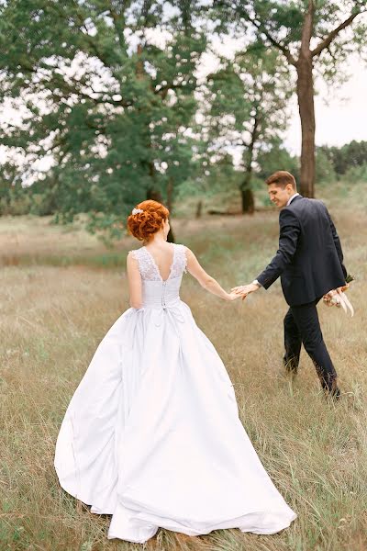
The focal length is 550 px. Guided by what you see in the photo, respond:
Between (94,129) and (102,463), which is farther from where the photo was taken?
(94,129)

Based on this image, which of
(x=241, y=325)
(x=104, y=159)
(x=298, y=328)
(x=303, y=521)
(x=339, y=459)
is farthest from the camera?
(x=104, y=159)

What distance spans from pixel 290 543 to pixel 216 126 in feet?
72.8

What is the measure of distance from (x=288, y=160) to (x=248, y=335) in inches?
790

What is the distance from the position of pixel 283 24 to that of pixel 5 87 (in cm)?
850

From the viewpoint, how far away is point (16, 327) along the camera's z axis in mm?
8383

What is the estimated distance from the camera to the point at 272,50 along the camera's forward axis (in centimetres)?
1859

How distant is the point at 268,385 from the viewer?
18.4 feet

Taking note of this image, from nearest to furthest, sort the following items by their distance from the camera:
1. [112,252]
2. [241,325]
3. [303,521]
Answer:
[303,521] < [241,325] < [112,252]

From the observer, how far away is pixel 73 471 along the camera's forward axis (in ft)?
13.3

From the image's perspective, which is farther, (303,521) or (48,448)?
(48,448)

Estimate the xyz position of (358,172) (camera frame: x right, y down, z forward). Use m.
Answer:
(10.04, -5.93, 31.64)

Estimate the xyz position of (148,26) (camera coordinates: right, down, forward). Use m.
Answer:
(-1.05, -7.40, 16.36)

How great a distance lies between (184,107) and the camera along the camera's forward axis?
16.6 meters

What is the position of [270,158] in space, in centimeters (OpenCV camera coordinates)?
(412, -556, 2617)

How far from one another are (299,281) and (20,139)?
46.9ft

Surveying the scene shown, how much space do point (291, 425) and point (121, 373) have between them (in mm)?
1552

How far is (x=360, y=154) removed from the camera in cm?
3494

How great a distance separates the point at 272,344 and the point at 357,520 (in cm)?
365

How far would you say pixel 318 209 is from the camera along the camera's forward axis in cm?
520

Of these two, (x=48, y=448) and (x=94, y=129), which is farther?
(x=94, y=129)

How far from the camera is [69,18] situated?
15.3m

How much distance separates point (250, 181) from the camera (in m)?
25.0
